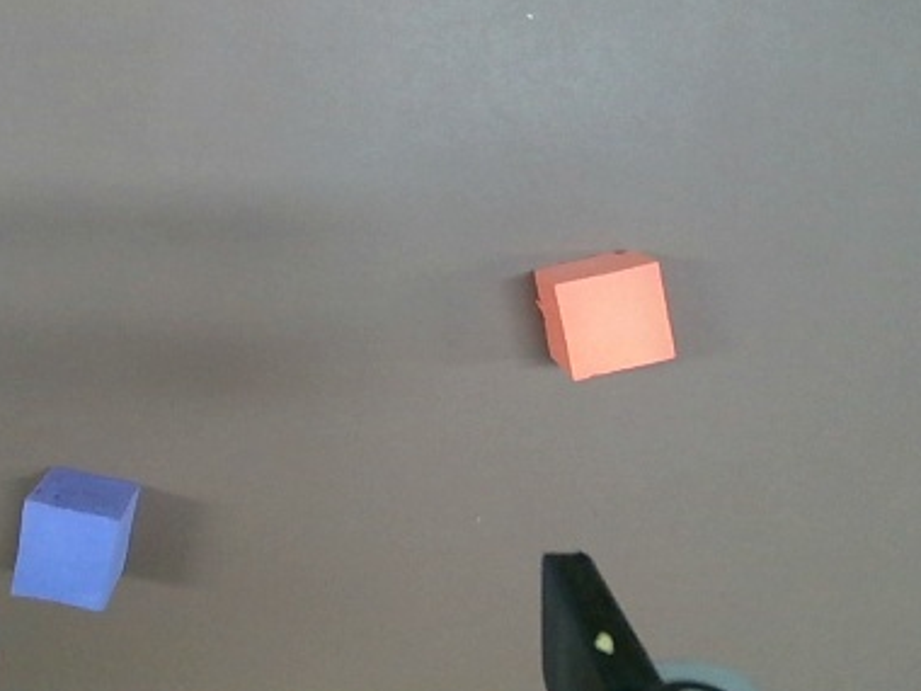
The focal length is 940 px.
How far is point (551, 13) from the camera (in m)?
0.58
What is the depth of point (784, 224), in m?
0.59
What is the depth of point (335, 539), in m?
0.62
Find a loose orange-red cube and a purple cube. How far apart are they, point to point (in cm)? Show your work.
Loose orange-red cube: pixel (607, 316), depth ≈ 54.0 cm
Purple cube: pixel (76, 534), depth ≈ 56.6 cm
Offset in the image plane ≈ 34.1 cm
Depth offset = 56.6 - 54.0 = 2.6 cm
Straight-line distance = sqrt(offset in the image plane^2 + depth offset^2) = sqrt(34.1^2 + 2.6^2) = 34.2 cm
